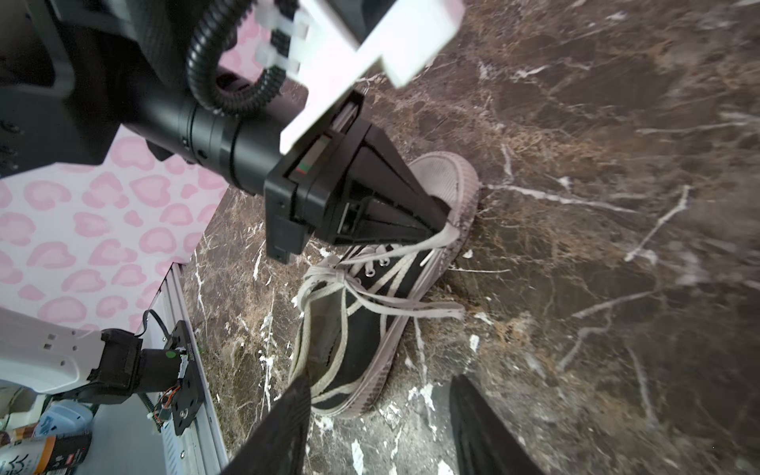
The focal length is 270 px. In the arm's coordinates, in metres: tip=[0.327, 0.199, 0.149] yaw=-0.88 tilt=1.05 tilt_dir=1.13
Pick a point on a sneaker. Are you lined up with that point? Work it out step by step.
Sneaker: pixel (360, 294)
Going straight down, the gripper lands at: (487, 380)
Offset right in the image: about -0.066 m
Offset up in the image: about 0.056 m
Image right, in the arm's axes = (cos(yaw), sin(yaw)) = (cos(-0.88), sin(-0.88)) = (0.637, -0.771)
Image up, in the arm's axes = (-sin(yaw), cos(yaw)) = (0.771, 0.637)
Move = offset right * image right + offset up * image up = -0.066 * (0.637, -0.771) + 0.056 * (0.771, 0.637) = (0.001, 0.087) m
New position = tip + move = (0.327, 0.199) + (0.001, 0.087) = (0.328, 0.286) m
Distance to move = sqrt(0.001^2 + 0.087^2) = 0.087 m
Lined up (within 0.02 m)? 0.087 >= 0.02, so no
